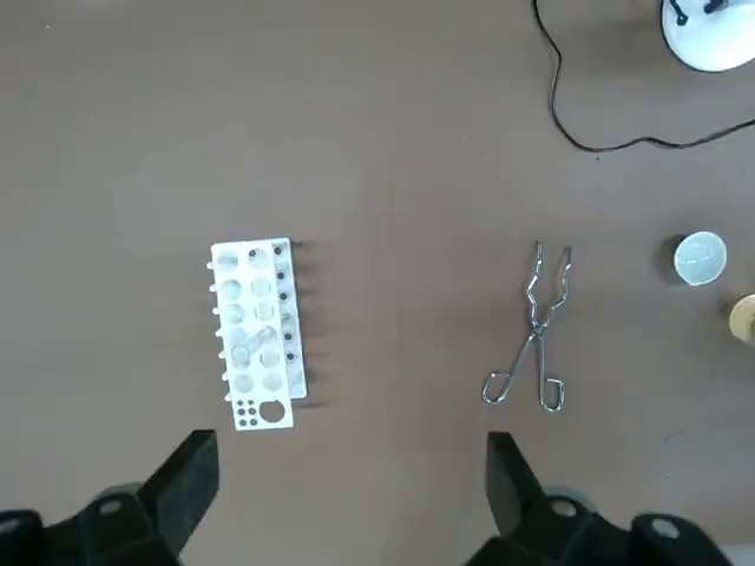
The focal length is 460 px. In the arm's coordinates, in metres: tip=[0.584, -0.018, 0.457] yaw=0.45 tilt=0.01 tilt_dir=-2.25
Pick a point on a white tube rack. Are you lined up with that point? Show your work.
White tube rack: at (254, 335)
Where the gripper would land: (383, 282)
Gap right in the picture: about -0.146 m
Gap up in the picture: about -0.050 m
Picture right, in the arm's axes = (cos(yaw), sin(yaw)) = (cos(0.45), sin(0.45)) = (0.900, 0.435)
Picture up, in the arm's axes = (-sin(yaw), cos(yaw)) = (-0.435, 0.900)
Move = gap right * picture right + gap up * picture up = -0.146 * (0.900, 0.435) + (-0.050) * (-0.435, 0.900) = (-0.110, -0.109) m
Goal = tip + move = (0.584, -0.018) + (-0.110, -0.109) = (0.474, -0.127) m
Length of the move = sqrt((-0.110)^2 + (-0.109)^2) = 0.155 m
Lined up (within 0.02 m)? 0.155 >= 0.02, so no
